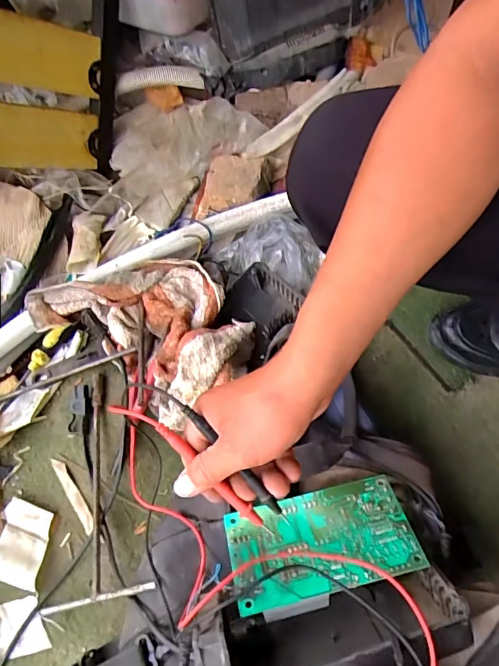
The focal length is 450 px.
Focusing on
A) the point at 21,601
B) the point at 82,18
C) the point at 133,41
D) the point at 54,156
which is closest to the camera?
the point at 21,601

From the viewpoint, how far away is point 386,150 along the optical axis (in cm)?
30.2

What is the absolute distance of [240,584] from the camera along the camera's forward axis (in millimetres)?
388

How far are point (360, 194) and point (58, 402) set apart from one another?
0.53 meters

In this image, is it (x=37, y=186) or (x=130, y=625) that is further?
(x=37, y=186)

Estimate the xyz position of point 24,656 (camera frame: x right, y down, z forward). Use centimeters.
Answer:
(-25.7, 36.9, 51.6)

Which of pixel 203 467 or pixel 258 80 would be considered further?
pixel 258 80

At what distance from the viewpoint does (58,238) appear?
0.73 m

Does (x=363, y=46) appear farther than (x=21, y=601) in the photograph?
Yes

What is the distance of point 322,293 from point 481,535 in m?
0.40

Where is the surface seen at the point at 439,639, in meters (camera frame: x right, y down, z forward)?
(0.144, 0.232, 0.343)

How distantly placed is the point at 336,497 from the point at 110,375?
0.37 metres

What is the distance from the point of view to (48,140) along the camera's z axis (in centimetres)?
72.0

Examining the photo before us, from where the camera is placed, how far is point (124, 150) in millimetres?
793

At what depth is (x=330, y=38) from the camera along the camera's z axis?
0.80 metres

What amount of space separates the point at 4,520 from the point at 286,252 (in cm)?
52.1

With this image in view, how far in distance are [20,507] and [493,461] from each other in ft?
1.95

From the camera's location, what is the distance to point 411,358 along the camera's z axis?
2.038 feet

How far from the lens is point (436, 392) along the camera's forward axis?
1.972 ft

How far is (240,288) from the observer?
0.62 m

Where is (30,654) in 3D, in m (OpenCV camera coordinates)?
(-0.250, 0.367, 0.516)

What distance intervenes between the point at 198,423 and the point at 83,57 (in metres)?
0.65

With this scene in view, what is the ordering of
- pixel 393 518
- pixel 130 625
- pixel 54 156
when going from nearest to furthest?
1. pixel 393 518
2. pixel 130 625
3. pixel 54 156
